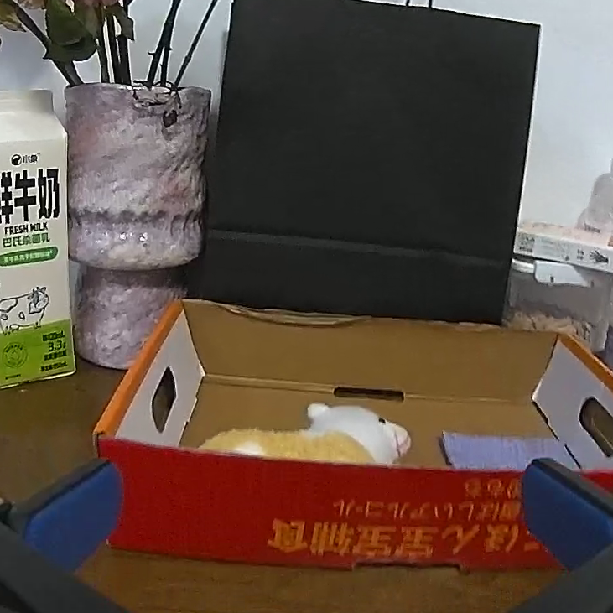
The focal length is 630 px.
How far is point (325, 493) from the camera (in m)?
0.289
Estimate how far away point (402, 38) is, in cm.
45.8
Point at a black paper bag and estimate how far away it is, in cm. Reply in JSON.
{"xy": [365, 165], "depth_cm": 48.5}
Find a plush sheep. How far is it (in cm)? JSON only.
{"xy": [341, 433], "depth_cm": 33.8}
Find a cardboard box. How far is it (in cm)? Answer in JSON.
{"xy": [215, 370], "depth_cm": 50.8}
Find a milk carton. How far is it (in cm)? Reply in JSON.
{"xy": [15, 165], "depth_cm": 41.6}
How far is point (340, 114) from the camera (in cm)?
47.4
